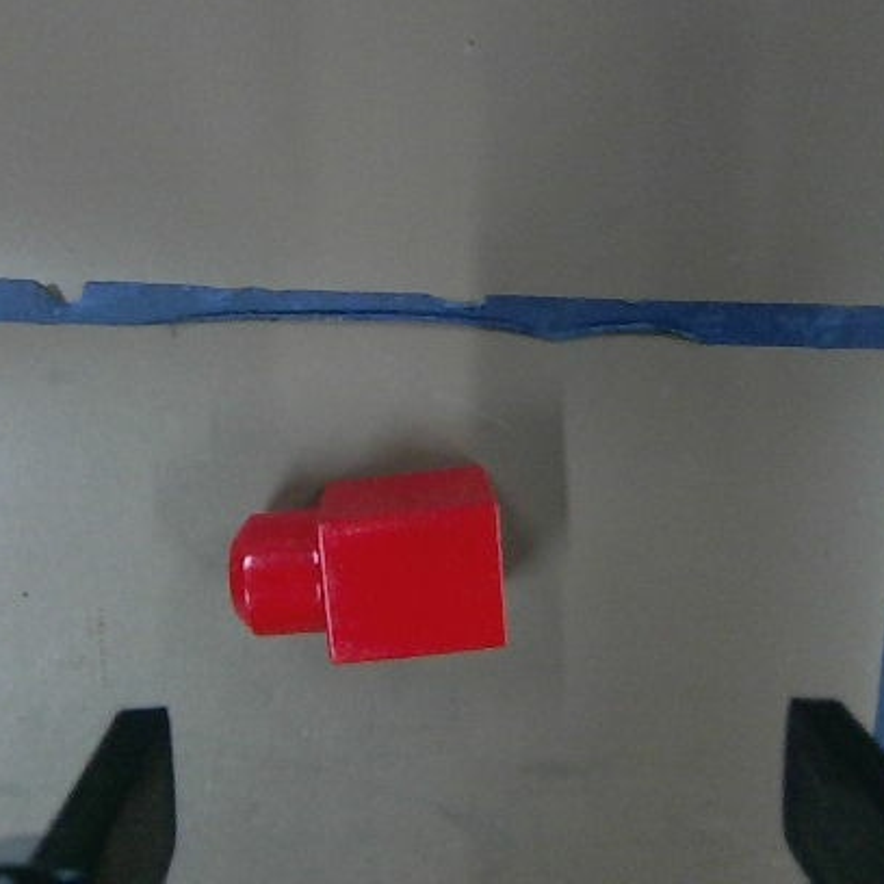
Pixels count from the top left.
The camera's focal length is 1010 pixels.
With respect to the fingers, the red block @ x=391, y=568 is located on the left.
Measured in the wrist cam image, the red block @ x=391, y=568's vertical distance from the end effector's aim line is 12 millimeters up.
